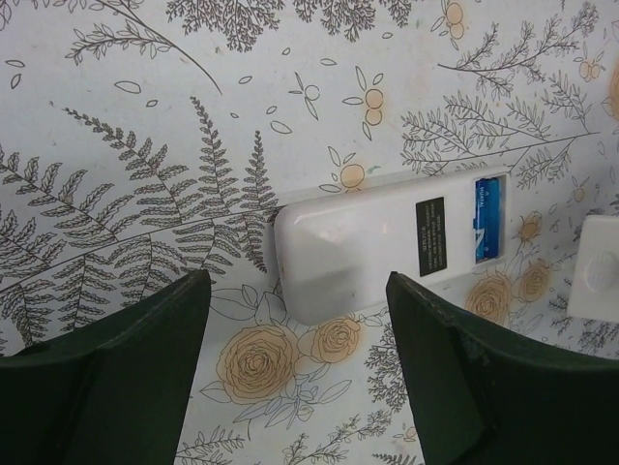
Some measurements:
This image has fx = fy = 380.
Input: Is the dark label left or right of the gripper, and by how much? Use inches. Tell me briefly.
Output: Around 2.4 inches to the right.
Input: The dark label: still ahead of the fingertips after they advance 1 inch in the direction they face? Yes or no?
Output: Yes
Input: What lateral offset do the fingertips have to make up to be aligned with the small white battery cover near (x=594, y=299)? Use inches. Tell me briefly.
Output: 5.0 inches to the right to line up with the small white battery cover near (x=594, y=299).
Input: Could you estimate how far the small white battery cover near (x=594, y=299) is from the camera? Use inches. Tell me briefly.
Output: About 6.3 inches from the camera.
